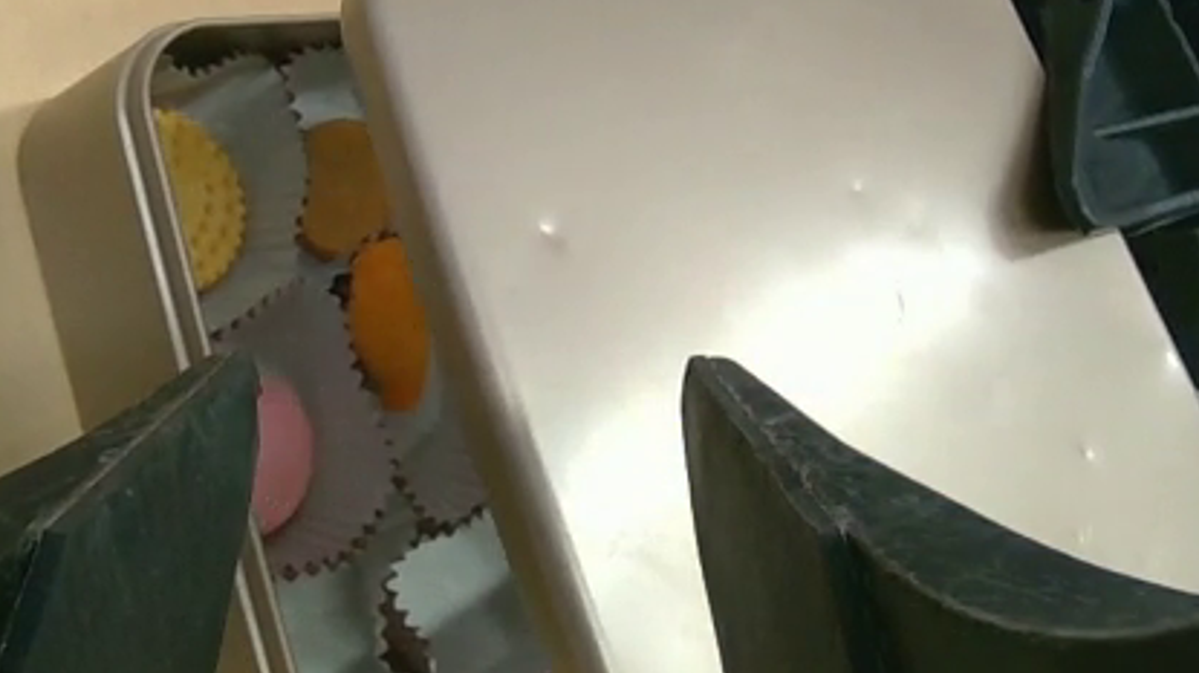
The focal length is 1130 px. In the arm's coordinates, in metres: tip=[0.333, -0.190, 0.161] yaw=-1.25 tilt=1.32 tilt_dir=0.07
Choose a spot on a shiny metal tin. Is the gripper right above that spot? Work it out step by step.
Shiny metal tin: at (73, 166)
Going straight down, the gripper lands at: (25, 488)
Offset right in the picture: about -0.010 m (measured parallel to the ground, though from here the point appears right of the landing spot)
Offset up in the picture: about 0.066 m
Picture right, in the arm's axes = (cos(yaw), sin(yaw)) = (cos(-1.25), sin(-1.25)) = (0.315, -0.949)
Picture up, in the arm's axes = (-sin(yaw), cos(yaw)) = (0.949, 0.315)
Move = offset right * picture right + offset up * picture up = -0.010 * (0.315, -0.949) + 0.066 * (0.949, 0.315) = (0.059, 0.030) m
Goal = tip + move = (0.333, -0.190) + (0.059, 0.030) = (0.392, -0.160) m
Distance to move = sqrt(0.059^2 + 0.030^2) = 0.066 m
Lined up (within 0.02 m)? 0.066 >= 0.02, so no
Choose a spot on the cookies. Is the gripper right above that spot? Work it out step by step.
Cookies: at (348, 186)
Going straight down, the gripper lands at: (25, 488)
Offset right in the picture: about 0.064 m
Offset up in the picture: about 0.082 m
Picture right, in the arm's axes = (cos(yaw), sin(yaw)) = (cos(-1.25), sin(-1.25)) = (0.315, -0.949)
Picture up, in the arm's axes = (-sin(yaw), cos(yaw)) = (0.949, 0.315)
Move = offset right * picture right + offset up * picture up = 0.064 * (0.315, -0.949) + 0.082 * (0.949, 0.315) = (0.098, -0.035) m
Goal = tip + move = (0.333, -0.190) + (0.098, -0.035) = (0.431, -0.225) m
Distance to move = sqrt(0.098^2 + (-0.035)^2) = 0.104 m
Lined up (within 0.02 m)? 0.104 >= 0.02, so no
